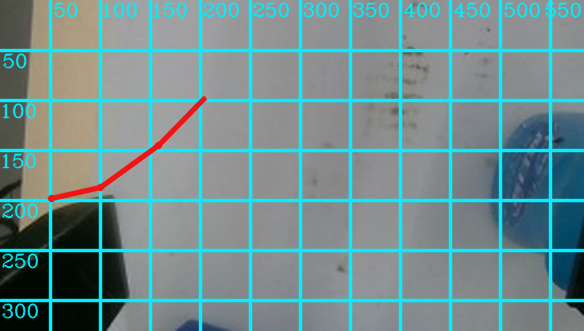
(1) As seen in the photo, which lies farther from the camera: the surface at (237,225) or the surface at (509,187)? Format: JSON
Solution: {"value": "surface at (237,225)"}
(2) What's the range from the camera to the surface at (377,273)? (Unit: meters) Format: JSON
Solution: {"value_m": 0.367}
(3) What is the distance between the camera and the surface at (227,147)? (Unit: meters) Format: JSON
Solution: {"value_m": 0.389}
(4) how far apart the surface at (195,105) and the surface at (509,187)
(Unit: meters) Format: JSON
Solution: {"value_m": 0.253}
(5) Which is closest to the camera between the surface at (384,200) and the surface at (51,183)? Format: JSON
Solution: {"value": "surface at (384,200)"}
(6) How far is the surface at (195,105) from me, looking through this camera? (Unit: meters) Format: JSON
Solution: {"value_m": 0.393}
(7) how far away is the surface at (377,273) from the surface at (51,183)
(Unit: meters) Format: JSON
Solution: {"value_m": 0.329}
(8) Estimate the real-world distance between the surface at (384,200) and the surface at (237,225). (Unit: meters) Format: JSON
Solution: {"value_m": 0.127}
